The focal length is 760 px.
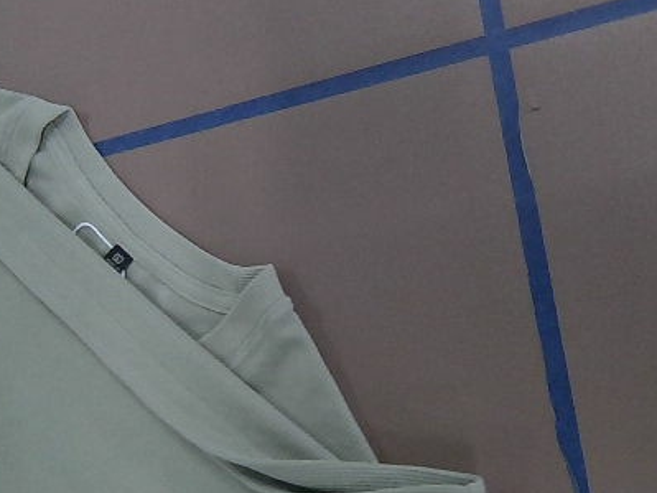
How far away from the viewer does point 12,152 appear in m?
0.46

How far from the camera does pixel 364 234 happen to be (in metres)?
0.38

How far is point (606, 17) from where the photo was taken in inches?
14.31

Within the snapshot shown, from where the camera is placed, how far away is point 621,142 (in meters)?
0.35

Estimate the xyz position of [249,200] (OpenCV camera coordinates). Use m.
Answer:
(-0.042, -0.024, 0.406)

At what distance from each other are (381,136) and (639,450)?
0.19m

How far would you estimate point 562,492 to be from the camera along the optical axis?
33.7 centimetres

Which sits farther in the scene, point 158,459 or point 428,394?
point 158,459

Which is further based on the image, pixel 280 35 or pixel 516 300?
pixel 280 35

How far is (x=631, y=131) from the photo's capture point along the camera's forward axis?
0.35 metres

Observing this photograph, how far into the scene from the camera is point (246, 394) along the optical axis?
1.271 feet

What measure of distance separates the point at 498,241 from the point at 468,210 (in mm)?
21

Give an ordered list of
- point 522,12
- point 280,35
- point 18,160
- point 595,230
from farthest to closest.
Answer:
point 18,160 > point 280,35 > point 522,12 > point 595,230

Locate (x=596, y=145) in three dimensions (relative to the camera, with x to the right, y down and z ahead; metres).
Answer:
(0.124, -0.046, 0.356)

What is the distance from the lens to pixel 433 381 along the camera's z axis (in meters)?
0.36

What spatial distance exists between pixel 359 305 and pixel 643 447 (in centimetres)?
14.3

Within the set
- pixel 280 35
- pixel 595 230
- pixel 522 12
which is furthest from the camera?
pixel 280 35

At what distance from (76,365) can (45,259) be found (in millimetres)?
65

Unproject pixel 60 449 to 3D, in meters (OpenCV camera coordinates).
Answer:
(-0.148, 0.112, 0.415)

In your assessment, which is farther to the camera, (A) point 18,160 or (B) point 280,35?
(A) point 18,160

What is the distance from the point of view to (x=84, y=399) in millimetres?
416

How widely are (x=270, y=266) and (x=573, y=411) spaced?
163 millimetres

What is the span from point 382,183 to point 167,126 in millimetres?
131
